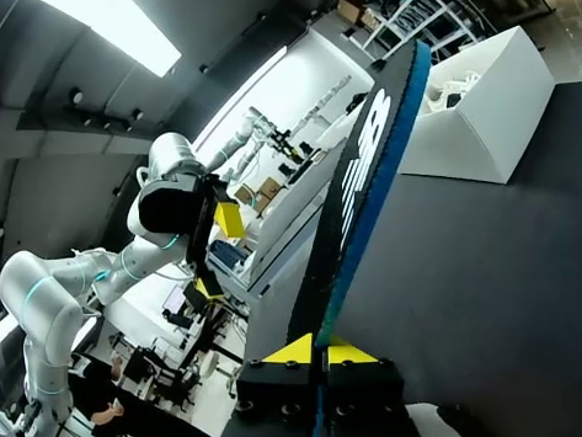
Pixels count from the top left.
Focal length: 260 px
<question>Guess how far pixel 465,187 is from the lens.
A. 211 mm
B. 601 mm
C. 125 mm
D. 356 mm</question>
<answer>D.</answer>
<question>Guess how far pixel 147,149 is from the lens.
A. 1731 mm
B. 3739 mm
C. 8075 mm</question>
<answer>B.</answer>
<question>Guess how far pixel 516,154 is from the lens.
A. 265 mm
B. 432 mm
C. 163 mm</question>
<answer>A.</answer>
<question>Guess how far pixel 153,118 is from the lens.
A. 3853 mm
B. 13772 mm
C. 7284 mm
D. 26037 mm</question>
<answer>A.</answer>
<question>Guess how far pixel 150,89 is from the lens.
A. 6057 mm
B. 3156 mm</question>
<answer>B.</answer>
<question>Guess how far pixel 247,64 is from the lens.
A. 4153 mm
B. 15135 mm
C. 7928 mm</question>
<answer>A.</answer>
